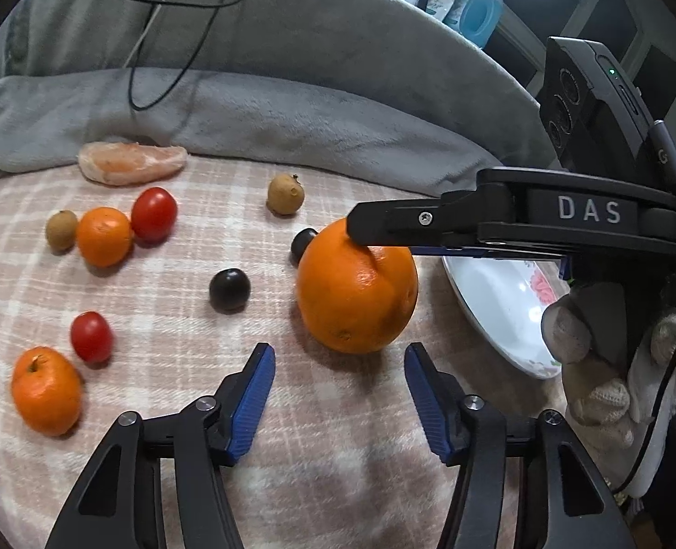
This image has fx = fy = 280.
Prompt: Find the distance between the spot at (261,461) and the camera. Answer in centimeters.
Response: Around 10.3 cm.

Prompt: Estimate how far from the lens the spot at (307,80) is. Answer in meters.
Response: Around 0.232 m.

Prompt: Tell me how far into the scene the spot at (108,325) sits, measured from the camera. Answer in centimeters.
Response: Around 10.1 cm.

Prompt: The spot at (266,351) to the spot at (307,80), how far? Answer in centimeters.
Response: Around 25.8 cm.

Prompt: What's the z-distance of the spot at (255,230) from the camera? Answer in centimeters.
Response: Around 18.7 cm.

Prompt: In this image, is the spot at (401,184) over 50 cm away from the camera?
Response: No.

